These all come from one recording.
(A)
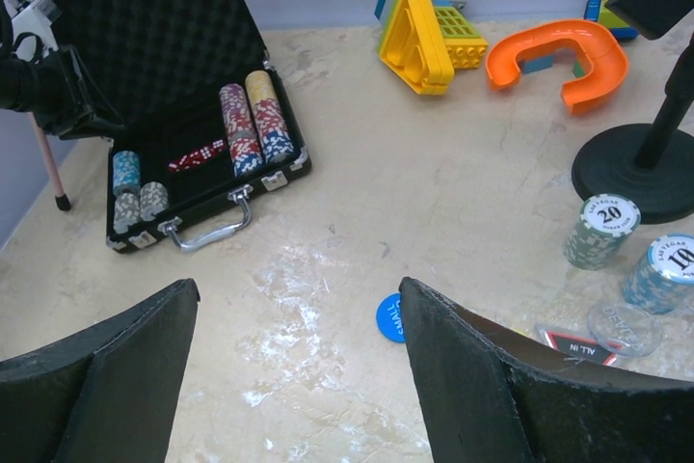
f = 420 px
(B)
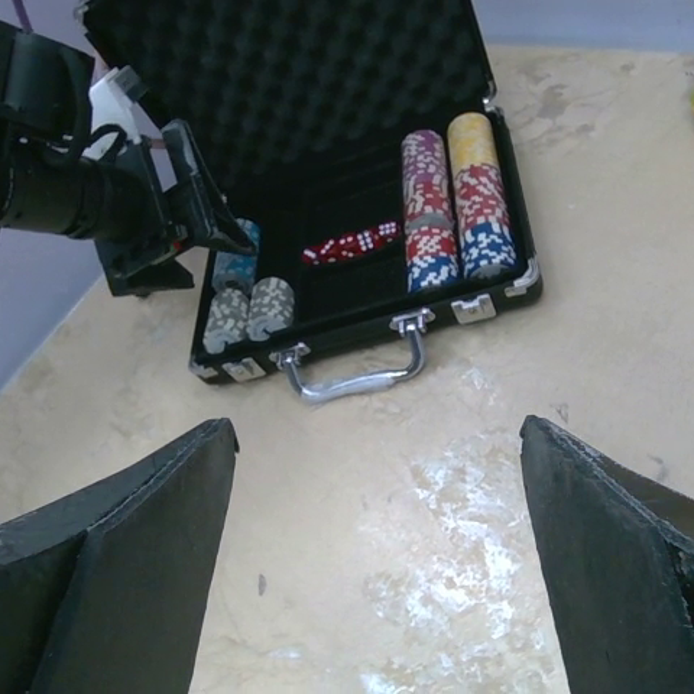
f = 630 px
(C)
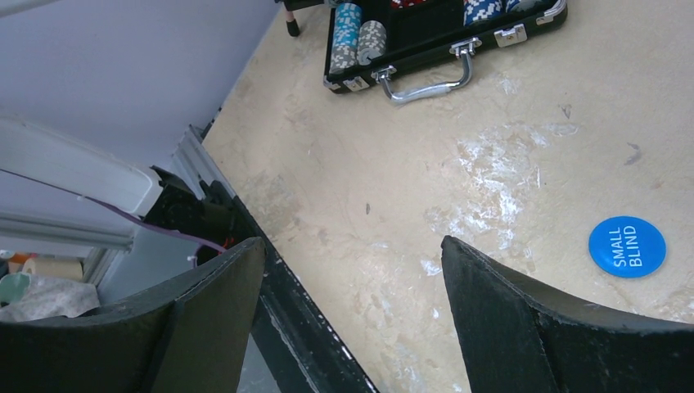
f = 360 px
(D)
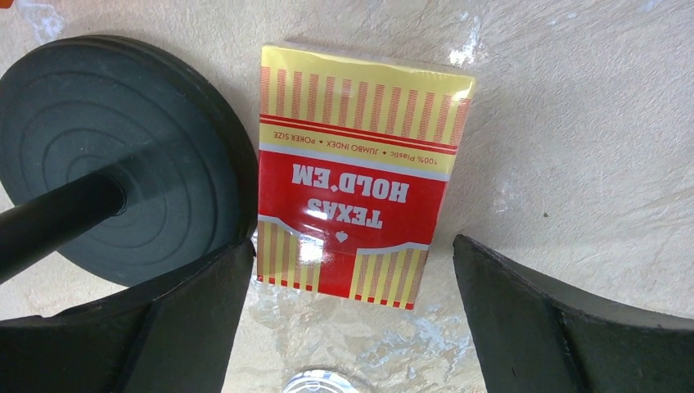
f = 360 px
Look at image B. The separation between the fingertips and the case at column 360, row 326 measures 0.335 m.
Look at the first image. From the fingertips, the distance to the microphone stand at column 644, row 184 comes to 0.403 m.
